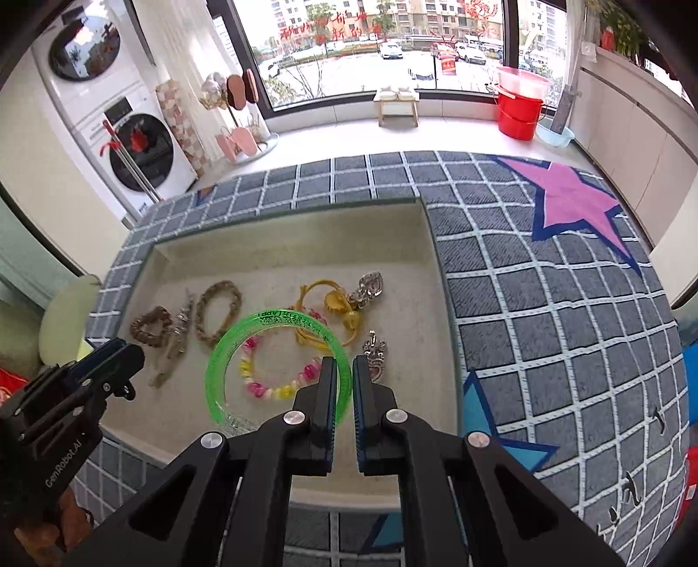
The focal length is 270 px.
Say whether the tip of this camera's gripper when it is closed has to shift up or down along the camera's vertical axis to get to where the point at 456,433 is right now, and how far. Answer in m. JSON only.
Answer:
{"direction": "down", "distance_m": 0.032}

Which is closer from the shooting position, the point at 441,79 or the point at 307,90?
the point at 441,79

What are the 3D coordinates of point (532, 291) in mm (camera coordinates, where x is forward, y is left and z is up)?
(173, -151, 5)

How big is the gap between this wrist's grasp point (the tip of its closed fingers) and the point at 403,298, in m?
0.084

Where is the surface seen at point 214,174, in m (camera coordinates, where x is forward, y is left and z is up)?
(1.527, 0.854, 0.831)

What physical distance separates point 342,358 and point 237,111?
1834 millimetres

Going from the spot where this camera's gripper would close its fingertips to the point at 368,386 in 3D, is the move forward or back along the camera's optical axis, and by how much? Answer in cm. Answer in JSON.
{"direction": "back", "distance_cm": 3.2}

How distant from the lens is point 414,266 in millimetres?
204

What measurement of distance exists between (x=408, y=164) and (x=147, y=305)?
0.336 metres

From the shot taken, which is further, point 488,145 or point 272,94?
point 272,94

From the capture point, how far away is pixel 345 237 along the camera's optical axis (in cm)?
22.1

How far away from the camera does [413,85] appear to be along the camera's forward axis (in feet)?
4.378

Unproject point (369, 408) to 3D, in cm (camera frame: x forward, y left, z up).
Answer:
(8.5, -0.9, -3.7)

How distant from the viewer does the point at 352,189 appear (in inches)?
10.57

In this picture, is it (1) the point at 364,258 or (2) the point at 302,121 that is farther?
(2) the point at 302,121

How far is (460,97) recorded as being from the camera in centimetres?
127.9

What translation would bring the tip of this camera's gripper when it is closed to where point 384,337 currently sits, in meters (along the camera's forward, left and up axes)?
(0.050, -0.028, 0.010)

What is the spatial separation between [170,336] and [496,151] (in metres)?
1.623

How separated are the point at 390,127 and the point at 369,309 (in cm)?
166.3

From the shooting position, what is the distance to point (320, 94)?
58.35 inches

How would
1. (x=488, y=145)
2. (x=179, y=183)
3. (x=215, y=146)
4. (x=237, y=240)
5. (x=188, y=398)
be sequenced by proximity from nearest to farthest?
1. (x=188, y=398)
2. (x=237, y=240)
3. (x=488, y=145)
4. (x=179, y=183)
5. (x=215, y=146)

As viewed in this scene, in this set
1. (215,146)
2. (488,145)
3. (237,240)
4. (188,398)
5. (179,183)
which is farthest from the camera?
(215,146)

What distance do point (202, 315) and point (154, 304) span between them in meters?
0.085

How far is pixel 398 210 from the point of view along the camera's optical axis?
0.669 feet

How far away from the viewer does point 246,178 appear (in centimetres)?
32.6

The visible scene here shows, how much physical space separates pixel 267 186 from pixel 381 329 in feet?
0.765

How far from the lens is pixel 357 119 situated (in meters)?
1.556
